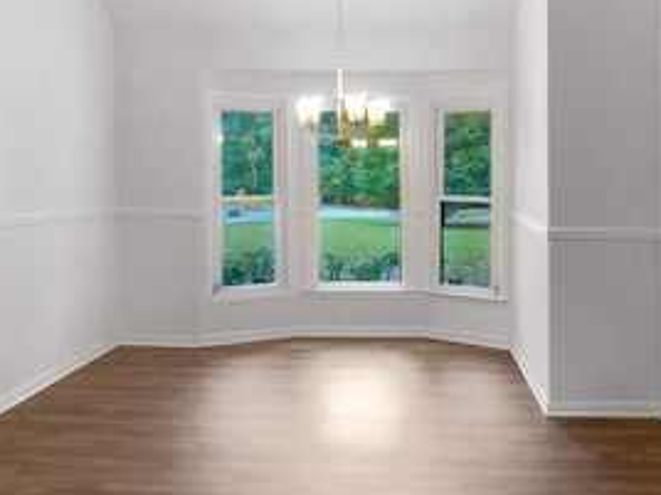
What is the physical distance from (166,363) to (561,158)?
3227 mm

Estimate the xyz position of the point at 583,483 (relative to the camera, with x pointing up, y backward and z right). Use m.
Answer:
(-0.98, -5.44, 1.04)

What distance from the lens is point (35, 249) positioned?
7.50 m

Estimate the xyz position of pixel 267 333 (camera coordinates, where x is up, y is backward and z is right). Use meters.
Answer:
(-0.69, -10.22, -0.51)

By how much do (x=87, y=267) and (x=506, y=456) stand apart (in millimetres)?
3847

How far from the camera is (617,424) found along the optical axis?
6.75 meters

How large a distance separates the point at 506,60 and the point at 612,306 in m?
3.48

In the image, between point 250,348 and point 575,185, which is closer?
point 575,185

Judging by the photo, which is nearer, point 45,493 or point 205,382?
point 45,493

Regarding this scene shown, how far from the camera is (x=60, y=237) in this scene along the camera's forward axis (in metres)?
8.05

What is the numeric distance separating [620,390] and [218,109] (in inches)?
170

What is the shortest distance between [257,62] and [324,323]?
7.23ft

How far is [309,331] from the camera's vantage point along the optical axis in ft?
34.3

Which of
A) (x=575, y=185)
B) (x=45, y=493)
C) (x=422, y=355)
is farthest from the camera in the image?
(x=422, y=355)

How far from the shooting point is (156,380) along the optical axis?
805cm

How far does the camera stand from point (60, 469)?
218 inches

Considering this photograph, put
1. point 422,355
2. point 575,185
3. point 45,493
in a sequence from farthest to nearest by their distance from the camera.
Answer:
1. point 422,355
2. point 575,185
3. point 45,493

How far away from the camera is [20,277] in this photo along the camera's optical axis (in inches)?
284

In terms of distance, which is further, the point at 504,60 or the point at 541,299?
the point at 504,60

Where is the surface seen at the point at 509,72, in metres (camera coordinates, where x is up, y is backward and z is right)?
(1.31, -9.81, 1.32)

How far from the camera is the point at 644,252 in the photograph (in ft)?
22.7

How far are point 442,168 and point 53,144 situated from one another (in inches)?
147

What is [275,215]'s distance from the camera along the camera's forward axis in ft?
34.3
